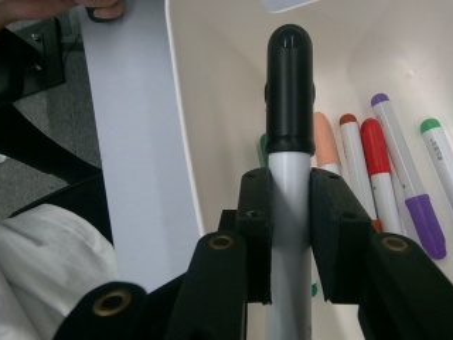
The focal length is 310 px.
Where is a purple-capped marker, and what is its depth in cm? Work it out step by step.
Pixel: (418, 203)
Opposite edges: (376, 94), (439, 258)
Apparent span = √((439 − 376)² + (258 − 94)²) = 176 px
True span ≈ 13.3 cm
Depth = focal length × true span / apparent span = 310 × 13.3 / 176 = 23.4 cm
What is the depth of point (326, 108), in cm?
26.9
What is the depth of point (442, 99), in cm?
24.7
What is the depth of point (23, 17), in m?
0.30
